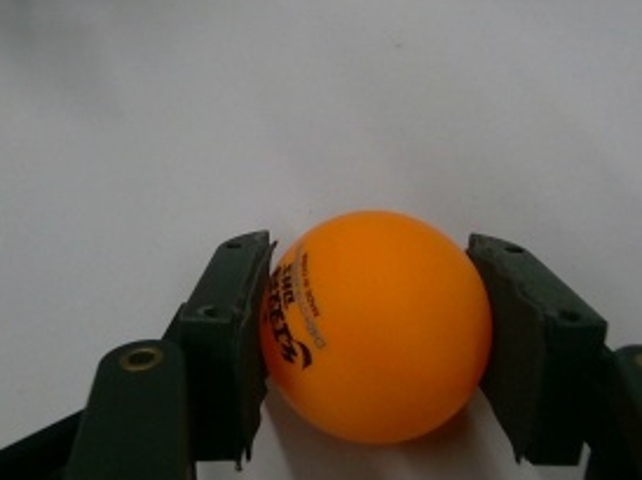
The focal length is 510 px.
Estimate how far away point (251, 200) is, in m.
0.129
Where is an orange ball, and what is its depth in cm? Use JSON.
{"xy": [376, 314], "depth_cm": 6.3}
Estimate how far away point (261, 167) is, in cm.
13.4
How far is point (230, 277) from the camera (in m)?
0.079
